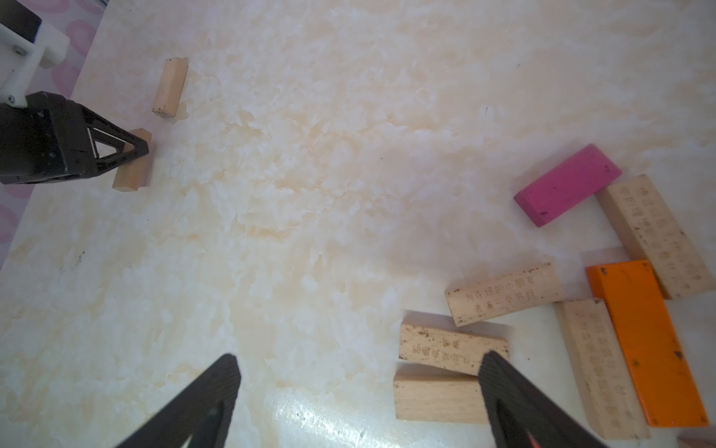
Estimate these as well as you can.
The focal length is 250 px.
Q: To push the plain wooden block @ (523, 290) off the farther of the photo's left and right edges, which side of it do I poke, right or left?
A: right
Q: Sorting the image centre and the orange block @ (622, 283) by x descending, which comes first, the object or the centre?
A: the object
